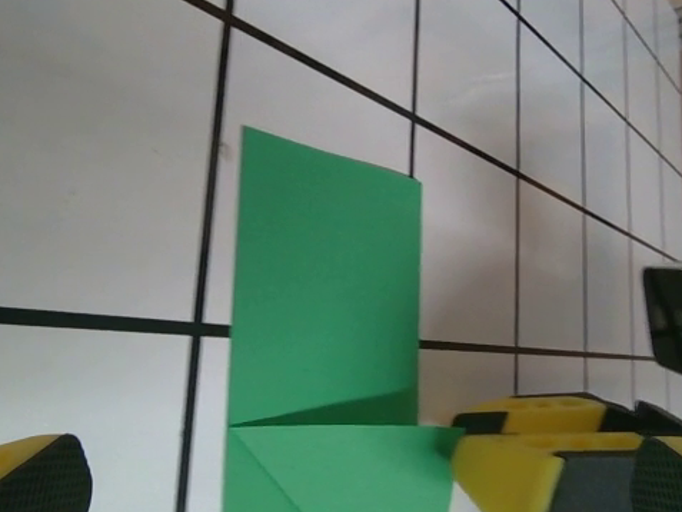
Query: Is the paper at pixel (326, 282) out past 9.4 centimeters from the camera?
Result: Yep
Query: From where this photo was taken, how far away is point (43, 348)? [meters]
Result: 0.137 meters
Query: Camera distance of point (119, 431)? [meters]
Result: 0.149 meters
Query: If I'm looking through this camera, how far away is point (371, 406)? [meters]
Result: 0.220 meters
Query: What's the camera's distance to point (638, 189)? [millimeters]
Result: 491 millimeters
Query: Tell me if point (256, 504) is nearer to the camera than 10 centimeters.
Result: Nope
